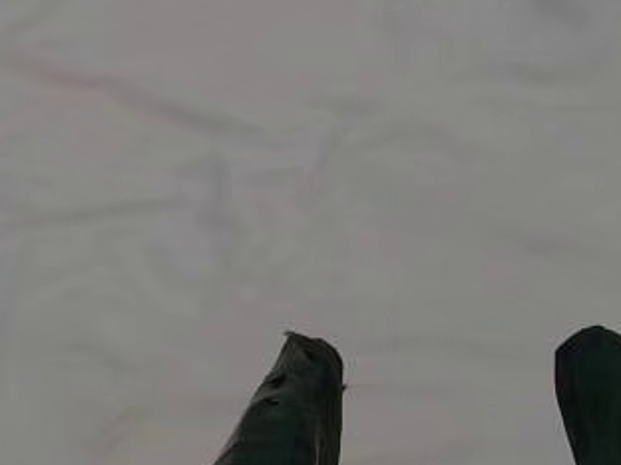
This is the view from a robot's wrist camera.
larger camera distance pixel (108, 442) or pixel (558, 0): Pixel (558, 0)
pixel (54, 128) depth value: 45 cm
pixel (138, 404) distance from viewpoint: 31 cm
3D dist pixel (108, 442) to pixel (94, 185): 15 cm
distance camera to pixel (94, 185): 41 cm
